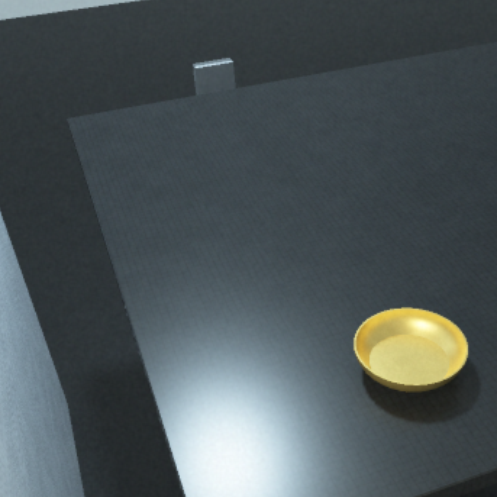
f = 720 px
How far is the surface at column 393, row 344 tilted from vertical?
89 deg
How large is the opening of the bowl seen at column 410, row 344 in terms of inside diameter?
5.4 inches
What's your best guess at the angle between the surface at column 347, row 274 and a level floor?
0 deg
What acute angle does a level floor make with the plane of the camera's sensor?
55 deg
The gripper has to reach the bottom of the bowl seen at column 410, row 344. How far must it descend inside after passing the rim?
1.2 inches
